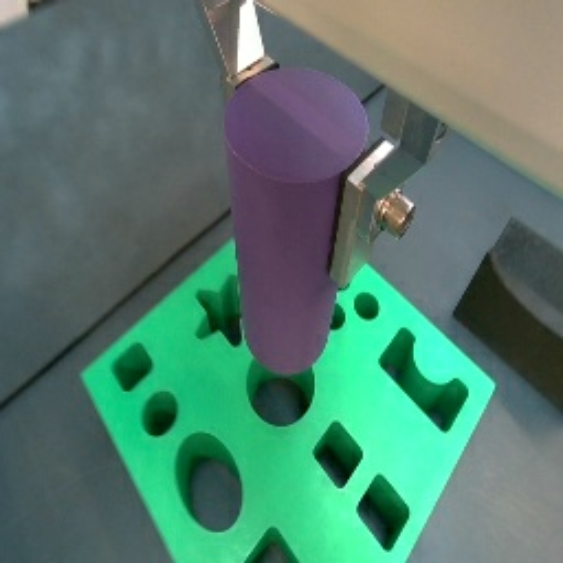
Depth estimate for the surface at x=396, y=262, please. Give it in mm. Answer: 382 mm
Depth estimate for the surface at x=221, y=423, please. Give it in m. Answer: 0.249 m
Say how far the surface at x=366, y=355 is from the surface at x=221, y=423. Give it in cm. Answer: 12.0 cm
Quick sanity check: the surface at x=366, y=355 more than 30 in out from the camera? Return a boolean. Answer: false
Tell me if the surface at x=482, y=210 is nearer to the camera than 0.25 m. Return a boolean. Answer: false
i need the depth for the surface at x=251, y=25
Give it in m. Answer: 0.128 m
